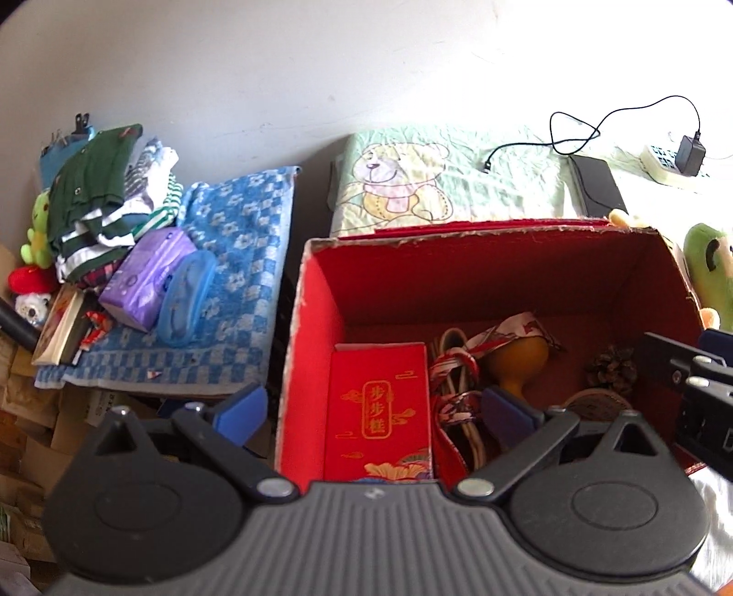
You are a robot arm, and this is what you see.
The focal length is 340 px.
**Question:** For the log: distance between the spot at x=318, y=106 and the spot at x=496, y=379? Answer in cm.
**Answer:** 55.8 centimetres

**Question:** For my depth test, please say which of the spot at x=496, y=379 and the spot at x=182, y=267 is the farther object.
**Answer:** The spot at x=182, y=267

**Question:** Determine the distance from the spot at x=352, y=208 to the spot at x=299, y=163. Answer in cm.
**Answer:** 28.4 centimetres

**Question:** What distance separates the spot at x=299, y=163 from the camera? Answer in cm.
**Answer:** 66.0 centimetres

**Question:** Give me the depth of the spot at x=262, y=212. Answer in cm.
**Answer:** 50.9 centimetres

**Question:** For the log: distance between the spot at x=389, y=460 and the spot at x=182, y=267? Answer in cm.
**Answer:** 38.8 centimetres

**Question:** Estimate the distance between the camera and the spot at x=352, y=208. Answer in cm.
**Answer:** 46.4 centimetres

**Question:** Quick one: depth of the spot at x=389, y=460? Answer in cm.
**Answer:** 23.4 centimetres

